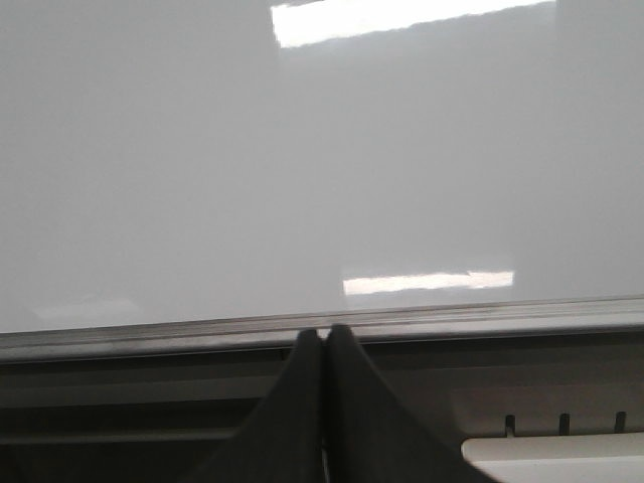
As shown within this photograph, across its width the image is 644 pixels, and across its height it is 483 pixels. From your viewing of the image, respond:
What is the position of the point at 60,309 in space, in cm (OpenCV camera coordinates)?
(-19.1, 5.6, 35.7)

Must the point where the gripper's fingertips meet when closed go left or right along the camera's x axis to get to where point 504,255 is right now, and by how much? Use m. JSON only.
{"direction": "right", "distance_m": 0.111}

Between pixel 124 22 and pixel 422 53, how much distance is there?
8.19 inches

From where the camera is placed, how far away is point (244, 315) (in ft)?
1.098

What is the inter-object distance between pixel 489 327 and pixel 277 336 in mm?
134

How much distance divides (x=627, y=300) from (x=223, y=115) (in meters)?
0.285

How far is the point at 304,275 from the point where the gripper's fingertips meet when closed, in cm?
21.3

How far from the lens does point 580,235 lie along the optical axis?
30.2 centimetres

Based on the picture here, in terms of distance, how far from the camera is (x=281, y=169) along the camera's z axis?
0.338 metres

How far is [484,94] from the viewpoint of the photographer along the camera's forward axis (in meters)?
0.312

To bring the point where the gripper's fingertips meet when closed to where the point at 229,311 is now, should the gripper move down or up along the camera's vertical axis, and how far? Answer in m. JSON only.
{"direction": "down", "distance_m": 0.023}

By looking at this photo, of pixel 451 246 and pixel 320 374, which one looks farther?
pixel 451 246

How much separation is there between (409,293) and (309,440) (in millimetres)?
253

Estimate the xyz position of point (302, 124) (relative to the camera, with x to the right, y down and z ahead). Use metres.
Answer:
(-0.016, -0.073, 0.335)

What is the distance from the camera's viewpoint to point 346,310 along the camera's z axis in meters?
0.324

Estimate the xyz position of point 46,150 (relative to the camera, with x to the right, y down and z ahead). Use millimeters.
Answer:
(-209, -60, 371)

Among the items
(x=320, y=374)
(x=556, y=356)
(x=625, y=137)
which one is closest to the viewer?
(x=320, y=374)

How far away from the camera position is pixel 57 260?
1.190ft

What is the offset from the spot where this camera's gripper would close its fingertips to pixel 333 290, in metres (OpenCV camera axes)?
(0.004, 0.008, 0.209)

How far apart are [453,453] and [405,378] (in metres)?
0.312

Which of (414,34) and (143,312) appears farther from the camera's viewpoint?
(143,312)

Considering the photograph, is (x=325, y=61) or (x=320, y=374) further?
(x=325, y=61)

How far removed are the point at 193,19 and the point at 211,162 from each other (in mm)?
98

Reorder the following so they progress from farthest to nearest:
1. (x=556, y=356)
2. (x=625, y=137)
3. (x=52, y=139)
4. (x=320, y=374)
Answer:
(x=52, y=139) → (x=556, y=356) → (x=625, y=137) → (x=320, y=374)

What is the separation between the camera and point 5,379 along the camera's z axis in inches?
14.72

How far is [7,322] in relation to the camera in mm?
362

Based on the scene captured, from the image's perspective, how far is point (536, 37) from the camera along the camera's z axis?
305 millimetres
